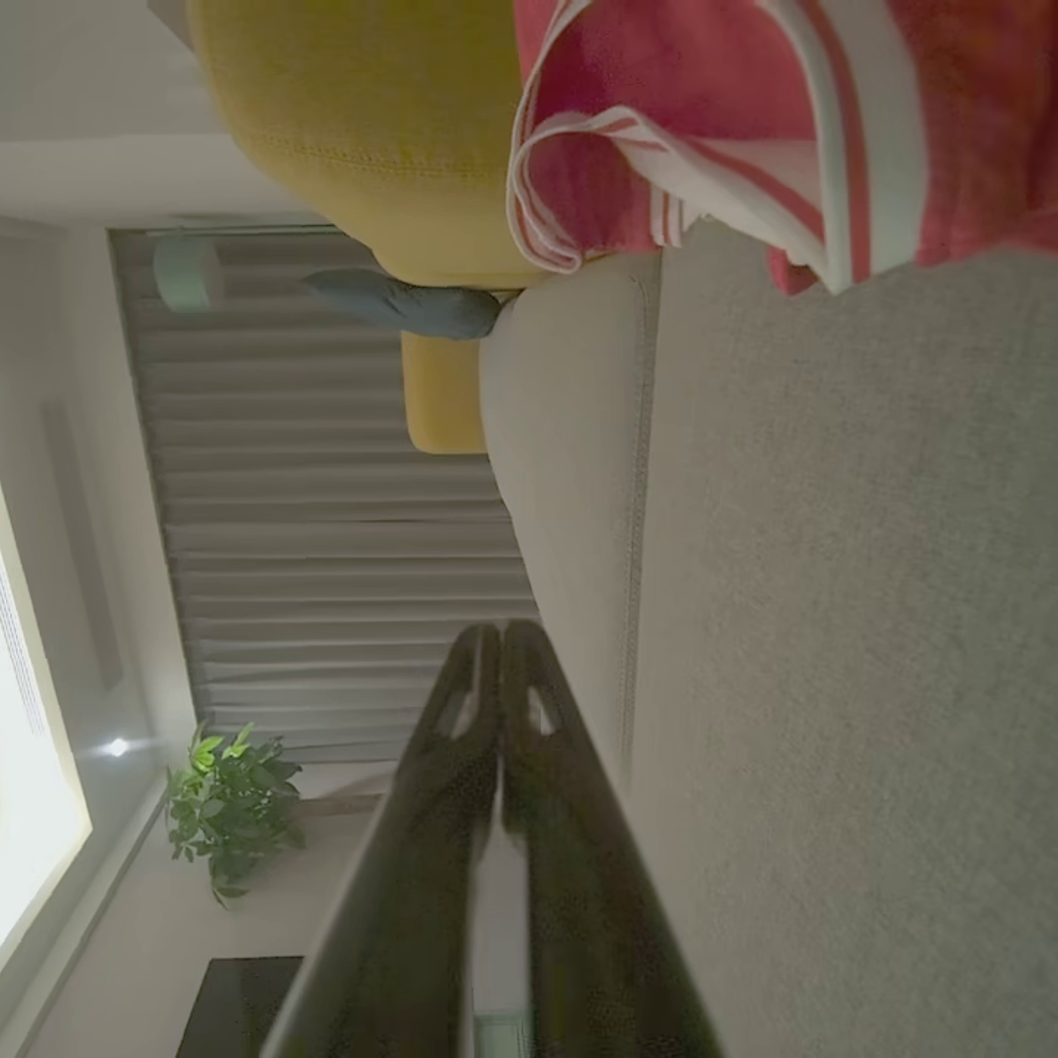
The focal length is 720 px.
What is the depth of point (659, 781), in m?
0.39
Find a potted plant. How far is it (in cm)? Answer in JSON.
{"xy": [229, 791], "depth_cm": 356.0}
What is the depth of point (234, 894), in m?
3.43
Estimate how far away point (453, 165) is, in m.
0.50
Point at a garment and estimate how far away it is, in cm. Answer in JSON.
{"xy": [888, 130], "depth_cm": 12.3}
